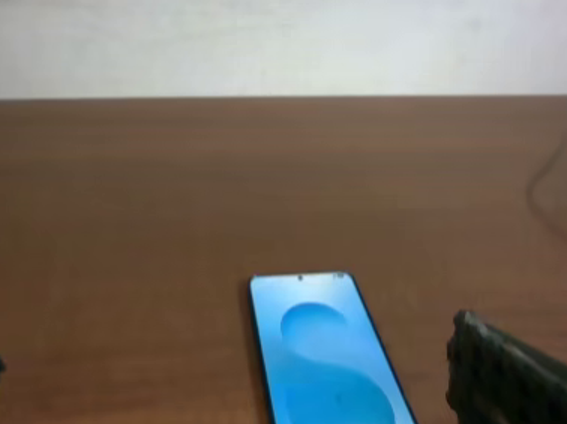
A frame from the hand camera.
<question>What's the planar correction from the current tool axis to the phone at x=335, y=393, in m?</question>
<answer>Right by 0.062 m; down by 0.156 m</answer>
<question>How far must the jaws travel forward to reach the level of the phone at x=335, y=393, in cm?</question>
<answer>11.8 cm</answer>
